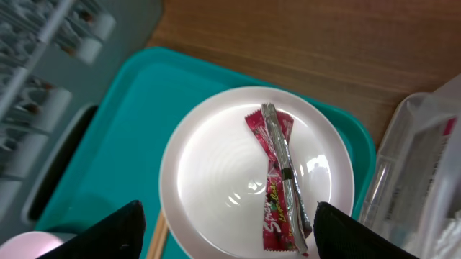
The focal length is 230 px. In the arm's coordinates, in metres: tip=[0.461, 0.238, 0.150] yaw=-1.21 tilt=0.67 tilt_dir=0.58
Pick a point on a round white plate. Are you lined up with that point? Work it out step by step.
Round white plate: at (215, 165)
Spot straight below the gripper: (253, 194)
Error right in the picture ≈ -0.040 m
Error up in the picture ≈ 0.029 m
Picture right, in the arm's axes = (cos(yaw), sin(yaw)) = (cos(-1.21), sin(-1.21)) = (0.353, -0.936)
Picture up, in the arm's axes = (-sin(yaw), cos(yaw)) = (0.936, 0.353)
Move = error right · picture right + error up · picture up = -0.040 · (0.353, -0.936) + 0.029 · (0.936, 0.353) = (0.013, 0.048) m
Target = tip + move = (0.461, 0.238) + (0.013, 0.048) = (0.474, 0.286) m
Distance to move = √(0.013² + 0.048²) = 0.050 m
Lined up (within 0.02 m)? 0.050 ≥ 0.02, so no
